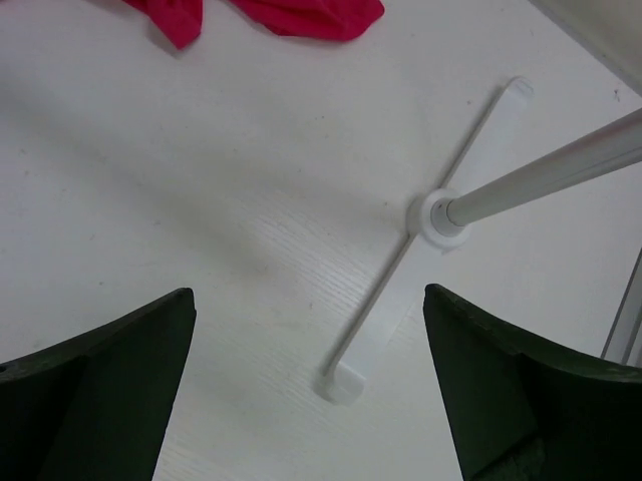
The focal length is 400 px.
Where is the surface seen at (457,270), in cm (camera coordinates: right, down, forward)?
(13.4, 2.7, 39.4)

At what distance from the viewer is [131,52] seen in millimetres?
344

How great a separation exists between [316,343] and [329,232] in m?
0.099

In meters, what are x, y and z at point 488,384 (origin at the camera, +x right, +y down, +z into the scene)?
(0.039, 0.034, 0.094)

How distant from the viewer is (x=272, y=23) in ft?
1.230

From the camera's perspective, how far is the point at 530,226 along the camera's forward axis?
1.393 feet

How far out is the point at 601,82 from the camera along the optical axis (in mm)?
484

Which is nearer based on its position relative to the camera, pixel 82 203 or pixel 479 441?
pixel 479 441

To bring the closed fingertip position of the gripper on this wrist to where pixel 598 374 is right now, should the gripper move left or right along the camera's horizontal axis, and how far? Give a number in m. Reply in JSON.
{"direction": "right", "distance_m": 0.053}

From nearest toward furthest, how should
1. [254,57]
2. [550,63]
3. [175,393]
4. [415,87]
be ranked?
[175,393], [254,57], [415,87], [550,63]

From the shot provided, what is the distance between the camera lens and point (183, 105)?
0.349 metres

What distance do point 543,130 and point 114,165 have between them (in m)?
0.445

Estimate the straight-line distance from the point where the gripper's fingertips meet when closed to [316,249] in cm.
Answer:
21.1

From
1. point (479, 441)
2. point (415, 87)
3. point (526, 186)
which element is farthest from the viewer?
point (415, 87)

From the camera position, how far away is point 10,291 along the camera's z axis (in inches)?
11.59

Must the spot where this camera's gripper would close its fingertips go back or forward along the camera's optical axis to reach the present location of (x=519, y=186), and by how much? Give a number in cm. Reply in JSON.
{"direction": "forward", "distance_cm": 10.8}

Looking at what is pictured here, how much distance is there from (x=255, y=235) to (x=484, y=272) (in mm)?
232

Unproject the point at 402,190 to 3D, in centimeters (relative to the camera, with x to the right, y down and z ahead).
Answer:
(7.8, -5.2, 39.1)

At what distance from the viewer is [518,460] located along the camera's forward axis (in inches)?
3.15

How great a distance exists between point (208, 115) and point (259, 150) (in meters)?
0.054

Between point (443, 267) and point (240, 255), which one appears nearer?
point (240, 255)

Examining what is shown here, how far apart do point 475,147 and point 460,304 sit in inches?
12.75

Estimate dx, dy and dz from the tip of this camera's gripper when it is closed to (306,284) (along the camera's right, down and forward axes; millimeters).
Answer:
(-9, 17, 203)

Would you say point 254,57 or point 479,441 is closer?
point 479,441

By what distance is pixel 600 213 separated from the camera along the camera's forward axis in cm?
45.4

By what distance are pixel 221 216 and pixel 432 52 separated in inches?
11.35

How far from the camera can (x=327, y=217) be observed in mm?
366
